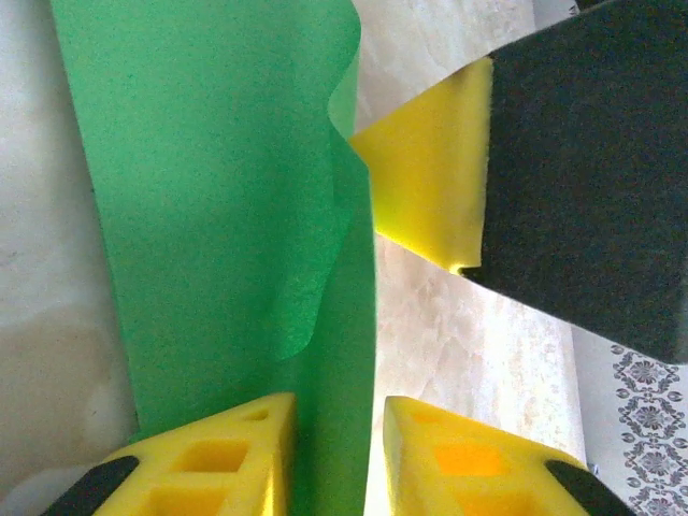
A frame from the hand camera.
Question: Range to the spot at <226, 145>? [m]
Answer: It's roughly 0.098m from the lens.

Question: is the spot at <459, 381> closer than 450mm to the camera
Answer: yes

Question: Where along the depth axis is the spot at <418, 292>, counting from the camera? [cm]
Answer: The camera is 18.4cm from the spot at <418, 292>.

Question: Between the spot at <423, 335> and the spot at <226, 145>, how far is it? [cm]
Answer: I get 12.1cm.

